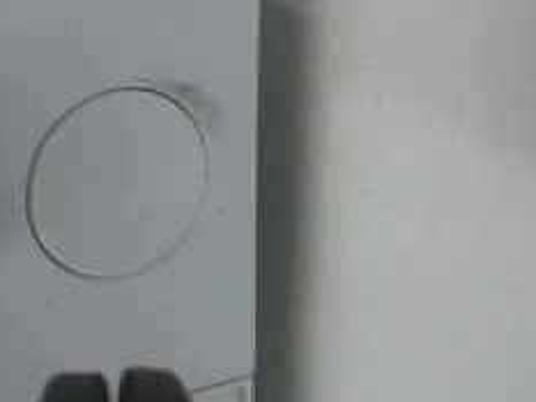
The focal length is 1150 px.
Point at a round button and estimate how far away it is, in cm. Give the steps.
Location: (118, 180)
Endpoints: (97, 280), (139, 87)
Apparent size = √((139 - 97)² + (280 - 87)²) = 198 px
Physical size ≈ 3.6 cm
Distance = focal length · physical size / apparent size = 1150 · 3.6 / 198 = 20.9 cm
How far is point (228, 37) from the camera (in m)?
0.20
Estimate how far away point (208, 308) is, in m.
0.22
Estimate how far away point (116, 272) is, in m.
0.21
